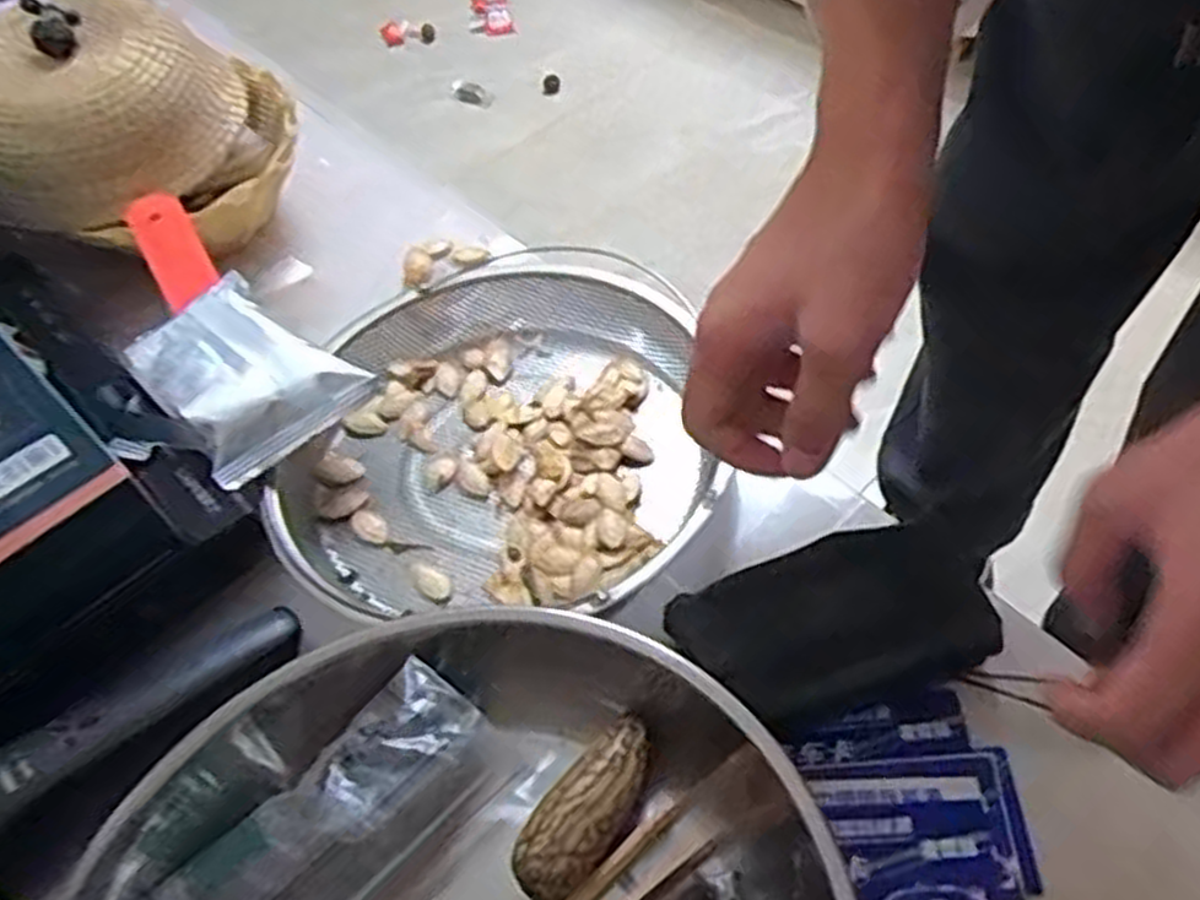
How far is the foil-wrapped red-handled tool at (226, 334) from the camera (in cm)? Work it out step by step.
Opposite edges: (126, 212), (352, 412)
True size across the view ≈ 14.7 cm
Size in pixels = √((352 − 126)² + (412 − 212)²) = 302 px
Focal length ≈ 950 px
Depth = focal length × true size ÷ size in pixels = 950 × 14.7 ÷ 302 = 46.2 cm
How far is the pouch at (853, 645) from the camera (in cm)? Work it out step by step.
Opposite edges: (710, 676), (978, 569)
True size across the view ≈ 11.6 cm
Size in pixels = √((978 − 710)² + (676 − 569)²) = 289 px
Depth = focal length × true size ÷ size in pixels = 950 × 11.6 ÷ 289 = 38.1 cm
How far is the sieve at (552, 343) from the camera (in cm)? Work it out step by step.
Opposite edges: (268, 474), (734, 474)
True size across the view ≈ 23.1 cm
Size in pixels = 734 − 268 = 466 px
Depth = focal length × true size ÷ size in pixels = 950 × 23.1 ÷ 466 = 47.1 cm
